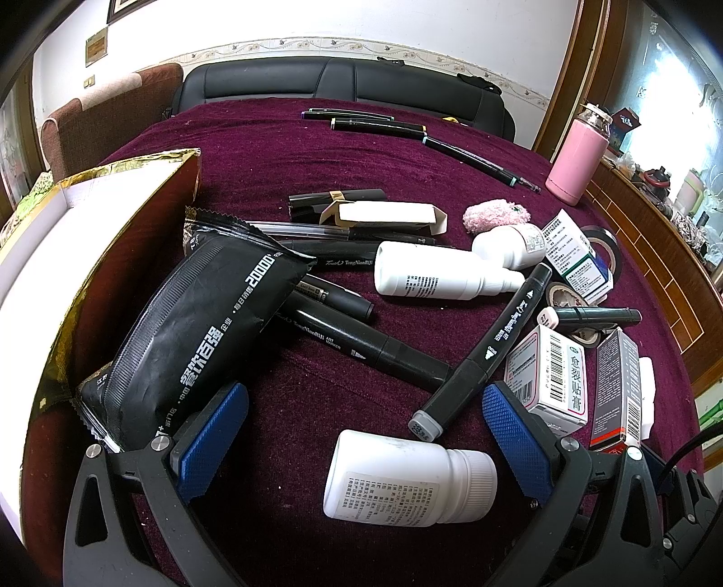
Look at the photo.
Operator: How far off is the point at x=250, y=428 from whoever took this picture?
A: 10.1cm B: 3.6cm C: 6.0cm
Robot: A: 10.1cm
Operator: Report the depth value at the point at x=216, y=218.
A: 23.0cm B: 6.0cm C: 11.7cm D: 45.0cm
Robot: C: 11.7cm
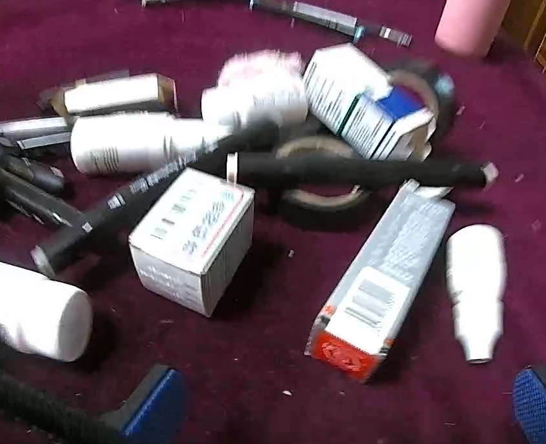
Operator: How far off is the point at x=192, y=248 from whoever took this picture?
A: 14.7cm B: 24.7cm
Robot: A: 14.7cm
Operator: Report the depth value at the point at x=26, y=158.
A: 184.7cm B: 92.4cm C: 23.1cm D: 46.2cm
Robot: C: 23.1cm
